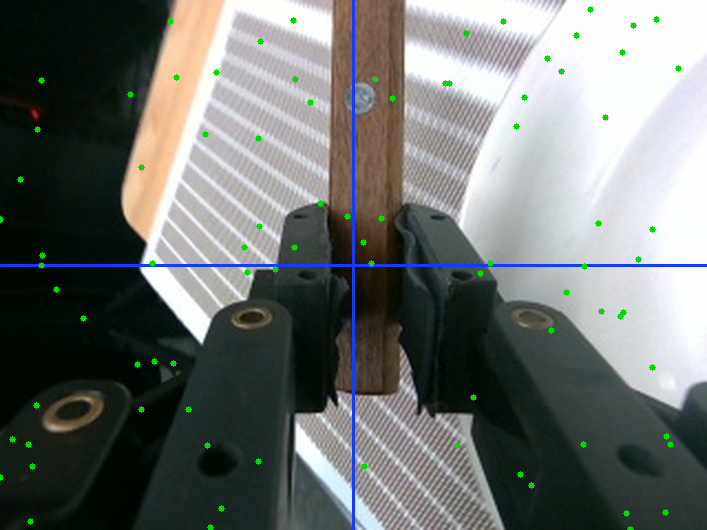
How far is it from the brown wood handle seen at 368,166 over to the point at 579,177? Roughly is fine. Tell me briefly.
That's roughly 5 cm.
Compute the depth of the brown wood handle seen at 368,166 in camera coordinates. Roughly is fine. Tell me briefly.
Roughly 11 cm from the viewpoint.
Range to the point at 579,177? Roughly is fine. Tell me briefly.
12 cm or so.
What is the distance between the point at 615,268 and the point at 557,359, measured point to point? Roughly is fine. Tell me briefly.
Best guess: 6 cm.
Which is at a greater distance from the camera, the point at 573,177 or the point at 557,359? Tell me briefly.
Probably the point at 573,177.
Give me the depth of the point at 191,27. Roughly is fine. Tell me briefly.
Maybe 31 cm.
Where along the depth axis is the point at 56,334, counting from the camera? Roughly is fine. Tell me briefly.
The depth is 110 cm.
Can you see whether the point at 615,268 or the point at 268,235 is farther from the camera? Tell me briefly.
The point at 268,235 is the farther one.
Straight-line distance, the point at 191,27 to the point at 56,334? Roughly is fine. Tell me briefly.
roughly 104 cm
